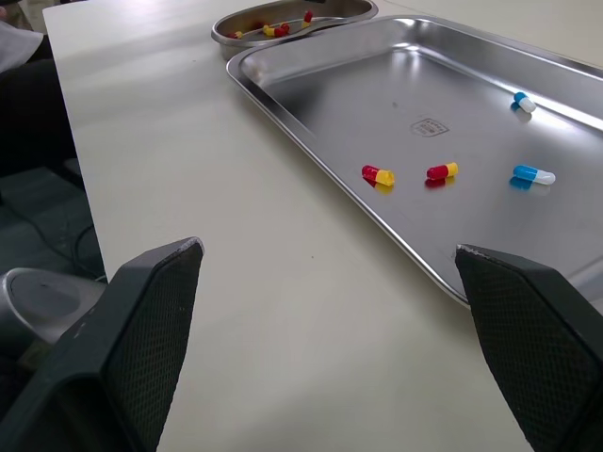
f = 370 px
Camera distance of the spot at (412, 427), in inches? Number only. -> 4.6
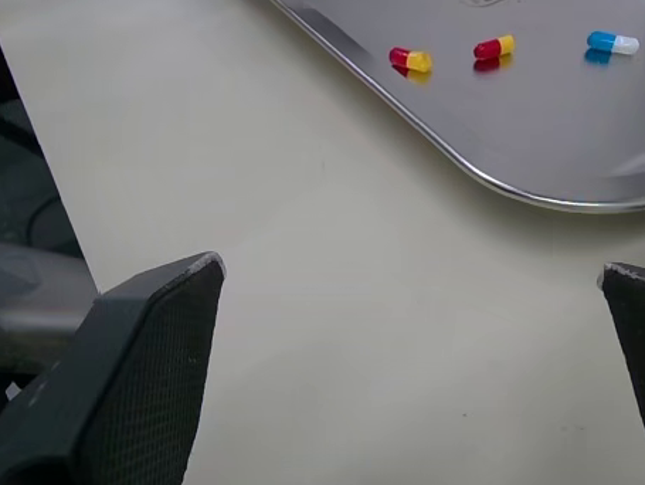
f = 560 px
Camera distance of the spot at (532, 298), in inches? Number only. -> 6.1
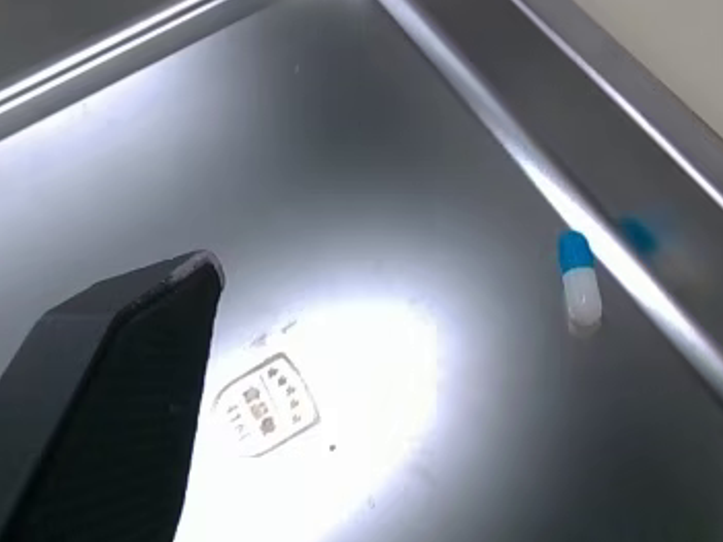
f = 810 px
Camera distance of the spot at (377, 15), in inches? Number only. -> 9.5
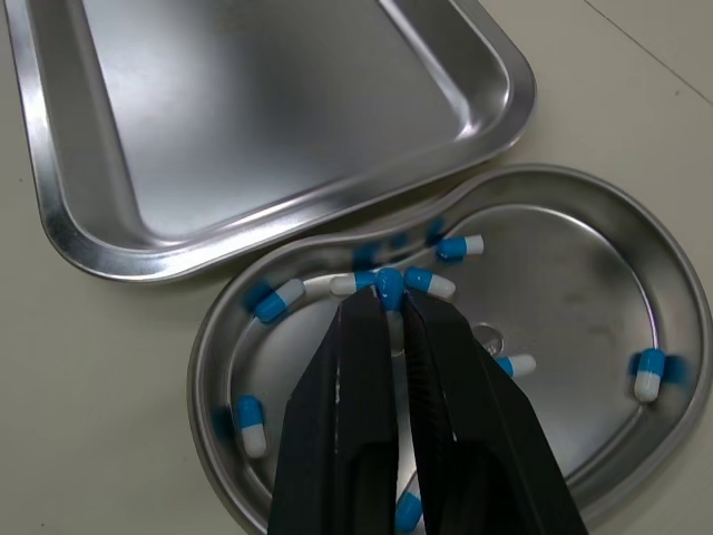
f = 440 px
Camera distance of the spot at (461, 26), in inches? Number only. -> 8.3
